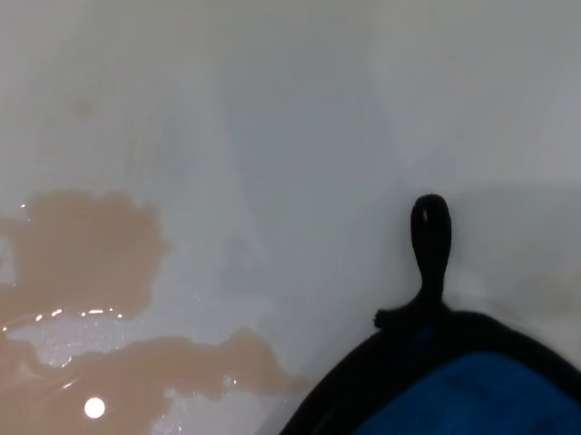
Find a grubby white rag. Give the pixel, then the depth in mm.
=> Not in frame
Does this frame include the stains? Write 1 for yes and 0 for no.
=> 1
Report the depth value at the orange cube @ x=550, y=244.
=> Can't see any orange cube
